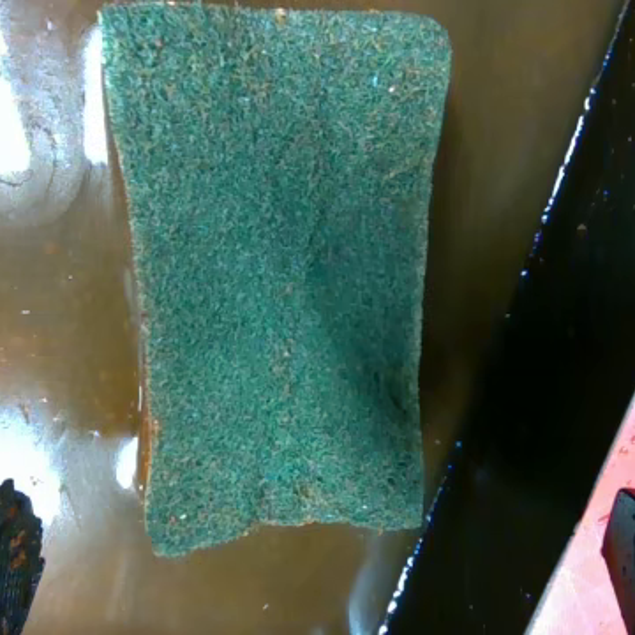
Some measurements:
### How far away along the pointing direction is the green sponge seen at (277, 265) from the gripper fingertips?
It's 4.1 centimetres.

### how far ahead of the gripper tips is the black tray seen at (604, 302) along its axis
Around 2.6 centimetres to go.

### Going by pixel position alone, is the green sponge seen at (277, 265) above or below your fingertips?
The green sponge seen at (277, 265) appears above the fingertips in the picture.

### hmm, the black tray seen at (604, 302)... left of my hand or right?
That's right.

